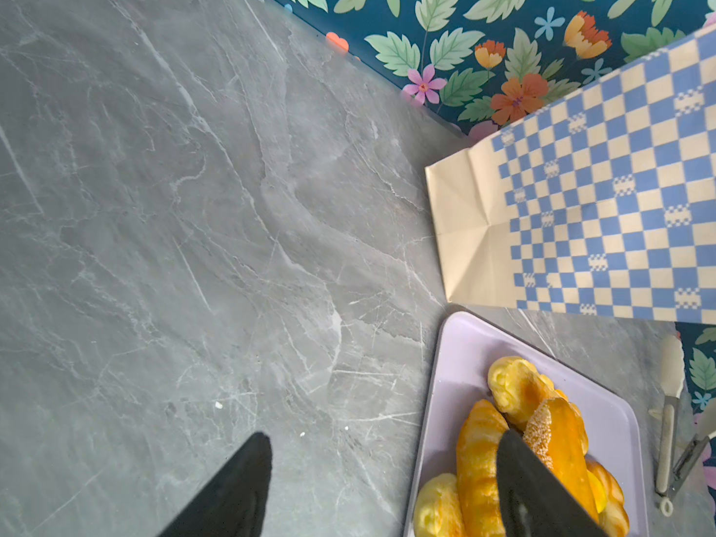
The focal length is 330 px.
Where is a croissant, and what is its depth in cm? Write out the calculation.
Location: (436, 521)
Endpoints: (413, 523), (460, 512)
Span in pixels = sqrt((460 - 413)**2 + (523 - 512)**2) = 48 px
Physical span ~ 4.0 cm
Depth = focal length * physical span / span in pixels = 330 * 4.0 / 48 = 27.5 cm
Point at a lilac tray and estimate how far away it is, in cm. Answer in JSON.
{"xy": [475, 344], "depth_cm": 39.1}
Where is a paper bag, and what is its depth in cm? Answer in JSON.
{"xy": [674, 197], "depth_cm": 22.2}
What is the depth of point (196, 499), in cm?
6.9
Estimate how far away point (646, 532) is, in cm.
44.7
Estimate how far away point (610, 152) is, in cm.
24.9
